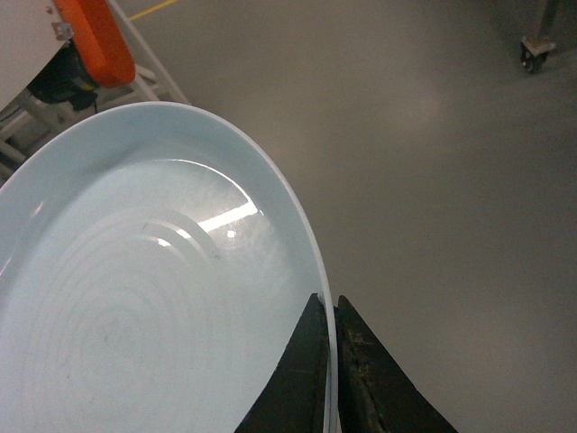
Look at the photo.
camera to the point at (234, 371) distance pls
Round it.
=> 4 in
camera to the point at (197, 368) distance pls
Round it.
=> 5 in
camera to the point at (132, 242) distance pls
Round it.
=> 6 in
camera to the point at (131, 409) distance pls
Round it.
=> 5 in
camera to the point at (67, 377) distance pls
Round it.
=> 5 in
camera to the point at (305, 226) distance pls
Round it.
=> 4 in
